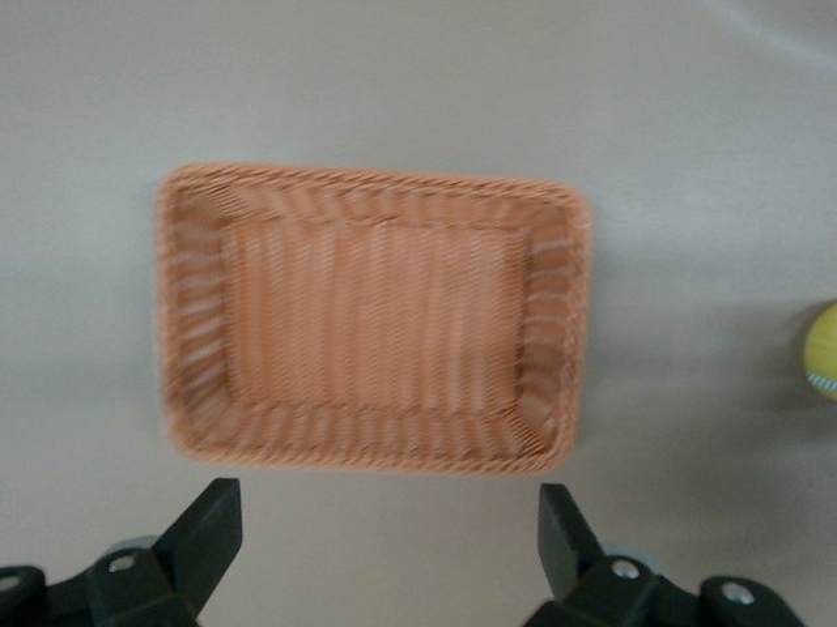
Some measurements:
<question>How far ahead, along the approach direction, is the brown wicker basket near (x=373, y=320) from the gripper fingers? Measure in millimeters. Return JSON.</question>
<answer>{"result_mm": 307}</answer>
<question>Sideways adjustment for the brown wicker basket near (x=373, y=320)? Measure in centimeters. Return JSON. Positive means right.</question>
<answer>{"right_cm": -3.6}</answer>
